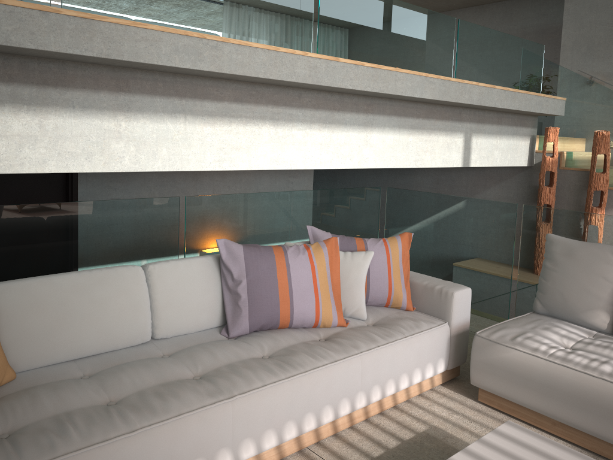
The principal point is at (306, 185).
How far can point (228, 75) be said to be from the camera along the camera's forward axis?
3099 mm

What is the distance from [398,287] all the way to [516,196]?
12.0 ft

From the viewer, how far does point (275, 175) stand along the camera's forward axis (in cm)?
576

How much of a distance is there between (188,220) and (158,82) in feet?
3.76

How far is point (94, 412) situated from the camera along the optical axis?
1.94 m

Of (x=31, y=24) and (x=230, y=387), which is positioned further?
(x=31, y=24)

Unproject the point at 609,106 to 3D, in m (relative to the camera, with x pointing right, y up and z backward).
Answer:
(3.19, 0.83, -5.57)

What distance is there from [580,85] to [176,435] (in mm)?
5555

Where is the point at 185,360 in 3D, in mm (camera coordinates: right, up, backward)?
(-551, -800, -2417)

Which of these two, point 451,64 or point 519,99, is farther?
point 519,99

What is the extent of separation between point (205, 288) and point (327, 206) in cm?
205

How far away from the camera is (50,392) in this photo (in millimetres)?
2059

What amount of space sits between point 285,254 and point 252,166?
2.83ft

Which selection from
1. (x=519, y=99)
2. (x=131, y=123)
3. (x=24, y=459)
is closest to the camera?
(x=24, y=459)

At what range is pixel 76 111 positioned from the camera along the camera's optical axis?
9.03 feet

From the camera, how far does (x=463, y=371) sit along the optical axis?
3.35 meters

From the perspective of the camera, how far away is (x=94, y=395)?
2069 mm

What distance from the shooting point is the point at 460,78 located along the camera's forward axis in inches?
190

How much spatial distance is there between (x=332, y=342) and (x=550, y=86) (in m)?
4.66

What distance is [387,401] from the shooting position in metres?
2.79

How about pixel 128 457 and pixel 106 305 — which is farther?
pixel 106 305

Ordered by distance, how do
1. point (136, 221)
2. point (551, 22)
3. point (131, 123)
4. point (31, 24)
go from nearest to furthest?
point (31, 24)
point (131, 123)
point (136, 221)
point (551, 22)

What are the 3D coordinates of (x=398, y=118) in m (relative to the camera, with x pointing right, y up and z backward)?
(0.78, 0.57, -4.45)
